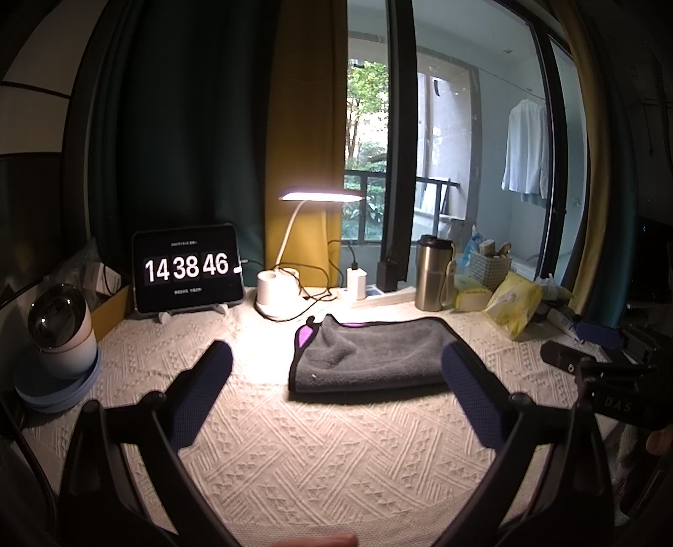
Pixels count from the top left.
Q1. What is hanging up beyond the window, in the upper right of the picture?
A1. A white shirt

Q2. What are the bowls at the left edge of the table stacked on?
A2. Blue plates

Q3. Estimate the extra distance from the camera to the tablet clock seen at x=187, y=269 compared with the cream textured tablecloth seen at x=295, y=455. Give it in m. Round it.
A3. approximately 0.26 m

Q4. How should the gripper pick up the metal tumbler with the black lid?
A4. Grip around its body, keeping it upright

